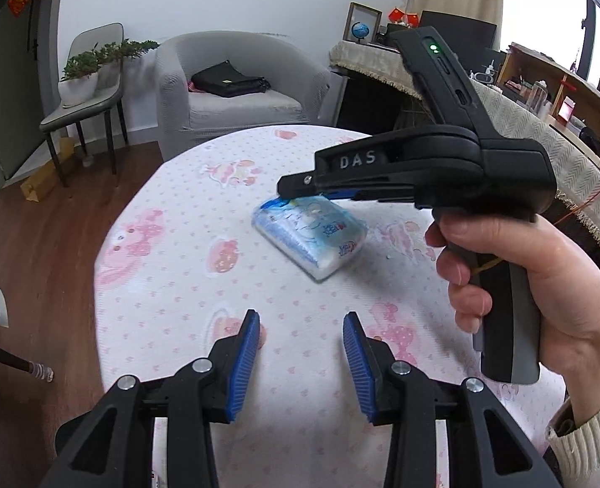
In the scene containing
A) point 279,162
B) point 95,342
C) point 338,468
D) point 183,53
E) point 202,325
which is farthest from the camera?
point 183,53

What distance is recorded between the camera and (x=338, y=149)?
0.112 meters

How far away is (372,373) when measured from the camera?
7.8cm

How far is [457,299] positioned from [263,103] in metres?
1.030

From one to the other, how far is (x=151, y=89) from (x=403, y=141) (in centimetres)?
160.5

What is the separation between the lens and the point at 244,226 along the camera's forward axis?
0.193 metres

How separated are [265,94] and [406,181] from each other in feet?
3.765

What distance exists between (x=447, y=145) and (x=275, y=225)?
12.6 cm

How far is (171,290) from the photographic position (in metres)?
0.144

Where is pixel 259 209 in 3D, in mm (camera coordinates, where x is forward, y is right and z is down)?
(190, -30, -26)

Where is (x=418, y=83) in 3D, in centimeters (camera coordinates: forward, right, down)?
(9.9, 5.9, -8.0)

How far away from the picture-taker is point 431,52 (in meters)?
0.091

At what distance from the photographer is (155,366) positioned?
11.0 cm

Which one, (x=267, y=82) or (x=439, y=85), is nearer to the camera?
(x=439, y=85)

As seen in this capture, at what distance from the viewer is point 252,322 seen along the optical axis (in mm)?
115

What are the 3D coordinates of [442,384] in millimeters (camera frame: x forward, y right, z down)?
(71, 51, 49)

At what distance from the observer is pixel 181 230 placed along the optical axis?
179 millimetres

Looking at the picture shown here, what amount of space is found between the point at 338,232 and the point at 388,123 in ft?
5.475

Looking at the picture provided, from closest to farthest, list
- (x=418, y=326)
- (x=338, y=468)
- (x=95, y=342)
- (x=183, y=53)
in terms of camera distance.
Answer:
(x=338, y=468) < (x=418, y=326) < (x=95, y=342) < (x=183, y=53)

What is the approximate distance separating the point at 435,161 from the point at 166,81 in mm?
890

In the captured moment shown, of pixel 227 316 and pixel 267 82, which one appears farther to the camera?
pixel 267 82

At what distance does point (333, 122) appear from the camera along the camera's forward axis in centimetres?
146.3

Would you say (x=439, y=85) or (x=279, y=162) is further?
(x=279, y=162)
